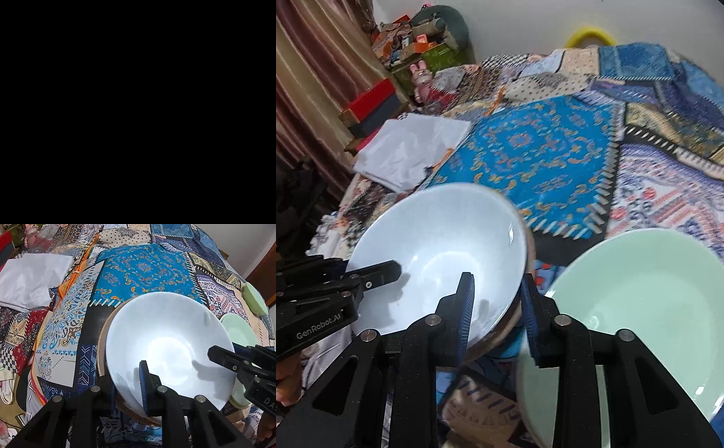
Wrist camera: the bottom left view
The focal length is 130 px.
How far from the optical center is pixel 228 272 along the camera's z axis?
323mm

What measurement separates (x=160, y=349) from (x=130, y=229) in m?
0.58

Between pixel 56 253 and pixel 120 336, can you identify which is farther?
pixel 56 253

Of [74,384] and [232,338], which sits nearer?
[74,384]

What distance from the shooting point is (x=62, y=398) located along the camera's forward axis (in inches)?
2.42

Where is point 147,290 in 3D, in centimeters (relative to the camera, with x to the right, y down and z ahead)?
(1.9, -8.2, 21.8)

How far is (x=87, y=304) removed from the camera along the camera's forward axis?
0.597 feet

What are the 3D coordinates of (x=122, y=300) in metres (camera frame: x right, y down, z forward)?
(-0.024, -0.056, 0.193)

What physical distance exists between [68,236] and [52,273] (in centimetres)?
45.0

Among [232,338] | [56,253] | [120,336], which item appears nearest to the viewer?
[120,336]

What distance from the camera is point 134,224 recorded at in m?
0.50

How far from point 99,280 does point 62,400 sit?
199 mm

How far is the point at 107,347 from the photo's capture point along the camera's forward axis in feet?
0.30

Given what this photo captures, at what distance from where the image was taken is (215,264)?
0.31m

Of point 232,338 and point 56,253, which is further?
point 56,253

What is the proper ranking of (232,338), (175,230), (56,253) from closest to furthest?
(232,338)
(56,253)
(175,230)

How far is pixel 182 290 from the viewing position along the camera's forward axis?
0.24 metres

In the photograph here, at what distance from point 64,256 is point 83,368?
482mm

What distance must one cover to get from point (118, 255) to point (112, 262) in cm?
3.1

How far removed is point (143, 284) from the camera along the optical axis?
0.22 m

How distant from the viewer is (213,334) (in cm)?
14.0

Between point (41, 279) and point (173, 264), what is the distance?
1.513ft

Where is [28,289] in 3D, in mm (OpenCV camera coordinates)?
(-422, -181, 328)
